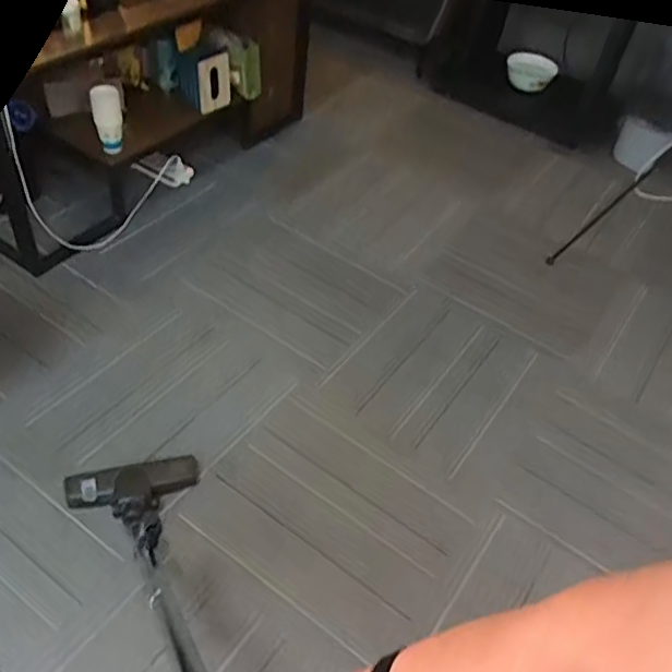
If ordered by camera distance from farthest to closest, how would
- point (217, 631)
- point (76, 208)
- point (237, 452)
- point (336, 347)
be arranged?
point (76, 208)
point (336, 347)
point (237, 452)
point (217, 631)

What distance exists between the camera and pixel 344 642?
4.016 ft

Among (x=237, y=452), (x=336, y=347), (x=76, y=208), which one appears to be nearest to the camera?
(x=237, y=452)

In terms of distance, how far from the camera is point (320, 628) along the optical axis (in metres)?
1.231

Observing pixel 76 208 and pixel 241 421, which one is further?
pixel 76 208

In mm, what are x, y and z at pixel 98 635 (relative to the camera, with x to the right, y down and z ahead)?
(-412, 520, 1168)

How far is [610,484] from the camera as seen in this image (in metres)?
1.547

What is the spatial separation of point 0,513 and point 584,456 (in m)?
1.264

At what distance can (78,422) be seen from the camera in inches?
56.89

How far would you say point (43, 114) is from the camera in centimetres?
181.2

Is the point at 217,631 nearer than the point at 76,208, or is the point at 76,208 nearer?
the point at 217,631

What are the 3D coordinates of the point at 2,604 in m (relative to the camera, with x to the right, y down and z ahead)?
(-0.597, 0.482, 1.204)

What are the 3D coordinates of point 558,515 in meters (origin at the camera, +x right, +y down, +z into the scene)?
(0.489, 0.395, 1.479)

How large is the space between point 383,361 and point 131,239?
2.744 feet

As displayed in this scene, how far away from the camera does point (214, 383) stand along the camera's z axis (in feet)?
5.144

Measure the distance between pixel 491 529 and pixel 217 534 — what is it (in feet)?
1.875

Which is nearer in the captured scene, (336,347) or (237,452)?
(237,452)

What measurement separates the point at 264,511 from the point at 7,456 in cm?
54.4

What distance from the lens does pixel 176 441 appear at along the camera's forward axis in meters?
1.415

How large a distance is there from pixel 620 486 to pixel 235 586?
90.3cm

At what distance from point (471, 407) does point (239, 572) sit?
695 millimetres

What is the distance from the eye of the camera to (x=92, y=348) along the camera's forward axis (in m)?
1.584

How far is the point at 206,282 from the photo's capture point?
1.811m
